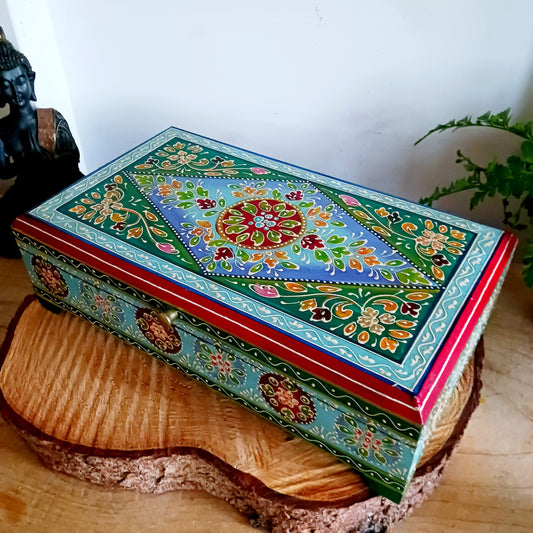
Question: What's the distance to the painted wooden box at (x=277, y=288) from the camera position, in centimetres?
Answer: roughly 48.3 centimetres

